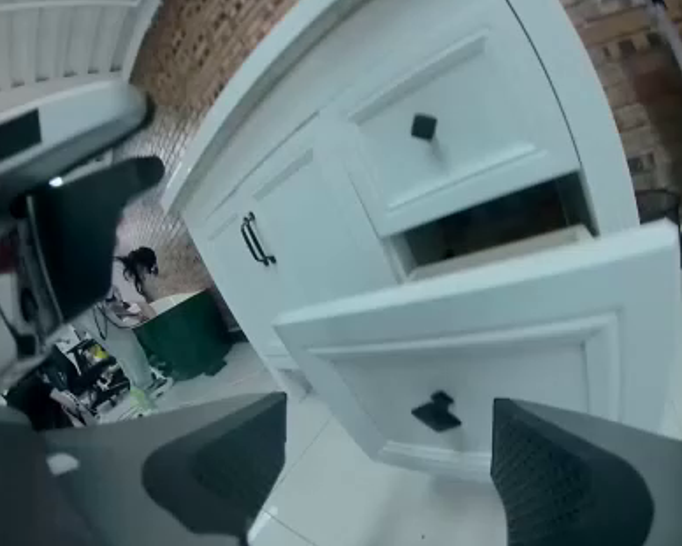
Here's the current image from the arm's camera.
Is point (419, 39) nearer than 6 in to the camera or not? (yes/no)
No
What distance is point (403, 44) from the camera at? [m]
Approx. 0.258 m
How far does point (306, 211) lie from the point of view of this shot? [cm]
Approx. 46.8 cm
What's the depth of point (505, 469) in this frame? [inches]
Approx. 2.6 in
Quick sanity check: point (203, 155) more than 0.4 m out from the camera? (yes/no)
Yes
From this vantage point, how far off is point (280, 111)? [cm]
Approx. 40.8 cm
